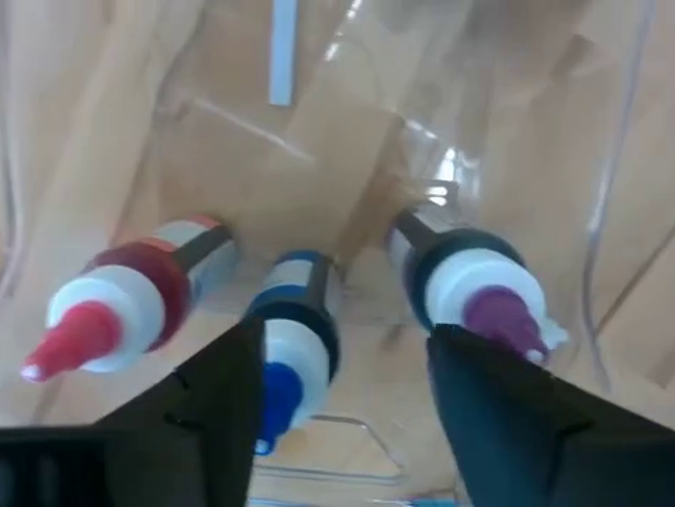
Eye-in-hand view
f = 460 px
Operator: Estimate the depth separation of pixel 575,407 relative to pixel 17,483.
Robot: Pixel 575,407 sits deeper in the scene than pixel 17,483, by 0.032 m.
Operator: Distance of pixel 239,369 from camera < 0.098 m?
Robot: Yes.
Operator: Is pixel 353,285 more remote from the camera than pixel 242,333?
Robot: Yes.
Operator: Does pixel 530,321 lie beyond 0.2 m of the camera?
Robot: No.
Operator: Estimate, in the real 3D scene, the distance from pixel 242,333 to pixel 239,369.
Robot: Straight-line distance, pixel 242,333 to pixel 239,369: 0.017 m.
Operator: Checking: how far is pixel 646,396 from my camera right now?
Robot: The estimated depth of pixel 646,396 from the camera is 0.229 m.
